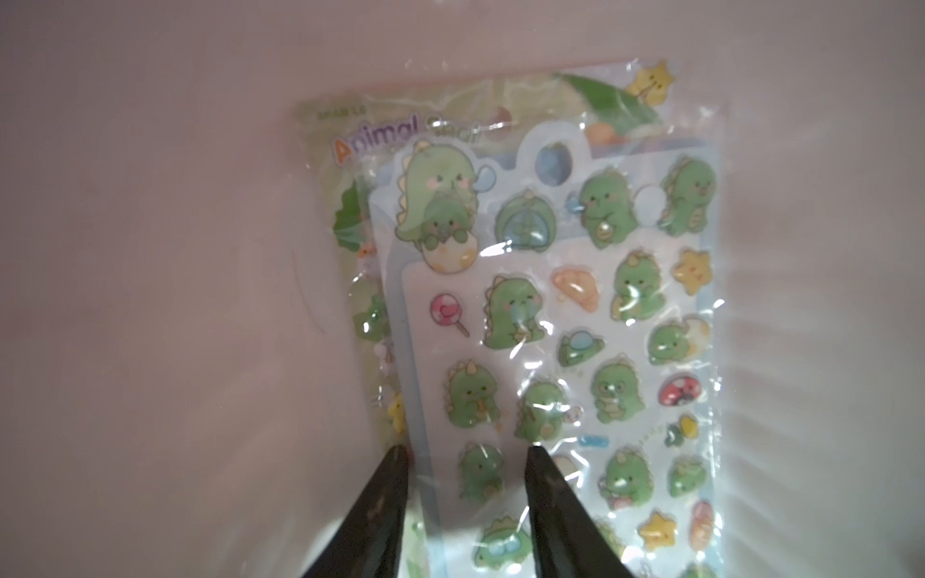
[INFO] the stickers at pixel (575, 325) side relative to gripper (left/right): Right.
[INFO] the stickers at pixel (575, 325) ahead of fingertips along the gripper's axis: 2.1 cm.
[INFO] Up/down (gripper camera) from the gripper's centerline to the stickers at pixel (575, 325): Up.
